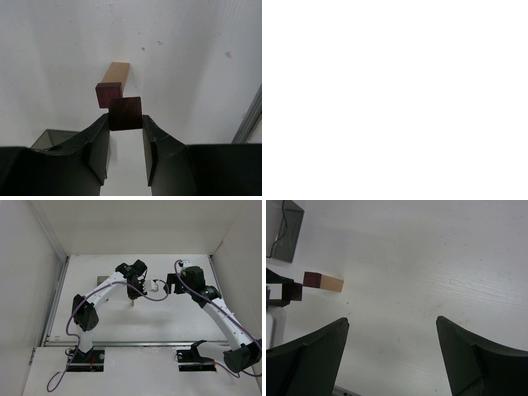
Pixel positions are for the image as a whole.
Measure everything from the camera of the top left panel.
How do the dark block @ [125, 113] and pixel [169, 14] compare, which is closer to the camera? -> Pretty sure it's the dark block @ [125, 113].
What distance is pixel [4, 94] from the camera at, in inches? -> Looks like 13.0 inches.
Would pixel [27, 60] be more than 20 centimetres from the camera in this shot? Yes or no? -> Yes
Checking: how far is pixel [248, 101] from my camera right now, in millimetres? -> The depth is 295 millimetres.
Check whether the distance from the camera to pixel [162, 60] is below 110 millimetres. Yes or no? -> No
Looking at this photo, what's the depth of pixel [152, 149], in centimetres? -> Its depth is about 8.0 centimetres.
